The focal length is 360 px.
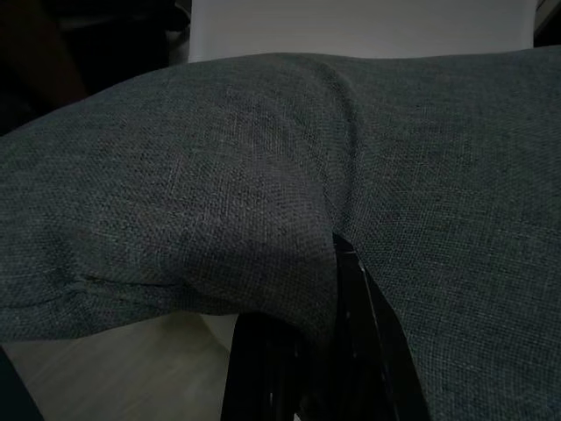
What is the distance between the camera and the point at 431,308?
90 mm

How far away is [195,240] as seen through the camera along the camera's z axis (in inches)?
2.61

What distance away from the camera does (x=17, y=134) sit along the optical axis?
0.301 feet

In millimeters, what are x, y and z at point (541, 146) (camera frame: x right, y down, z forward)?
(84, -21, 116)

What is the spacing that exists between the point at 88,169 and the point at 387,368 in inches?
2.81

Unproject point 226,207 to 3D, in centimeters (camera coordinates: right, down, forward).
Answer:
(-1.1, 0.0, 7.0)

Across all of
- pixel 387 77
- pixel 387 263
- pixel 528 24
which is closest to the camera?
pixel 387 263

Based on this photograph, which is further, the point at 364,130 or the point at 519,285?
the point at 364,130

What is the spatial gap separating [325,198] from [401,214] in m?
0.02

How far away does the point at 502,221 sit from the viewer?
3.98 inches

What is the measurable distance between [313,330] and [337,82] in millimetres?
96

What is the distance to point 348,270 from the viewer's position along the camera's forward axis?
7.6cm

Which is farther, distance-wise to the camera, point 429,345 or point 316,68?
point 316,68

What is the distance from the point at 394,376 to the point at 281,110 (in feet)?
0.26

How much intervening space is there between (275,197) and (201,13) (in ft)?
1.40

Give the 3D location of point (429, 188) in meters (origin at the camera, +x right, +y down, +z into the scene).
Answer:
(0.046, -0.007, 0.111)

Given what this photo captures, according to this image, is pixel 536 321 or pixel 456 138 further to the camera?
pixel 456 138

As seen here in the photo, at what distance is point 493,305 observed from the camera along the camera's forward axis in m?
0.09

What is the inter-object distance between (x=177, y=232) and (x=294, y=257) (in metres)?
0.02

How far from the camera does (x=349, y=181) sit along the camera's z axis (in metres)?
0.12

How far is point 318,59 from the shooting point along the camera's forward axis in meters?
0.14

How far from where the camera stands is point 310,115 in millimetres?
117

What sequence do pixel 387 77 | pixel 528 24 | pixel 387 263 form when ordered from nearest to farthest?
pixel 387 263 → pixel 387 77 → pixel 528 24
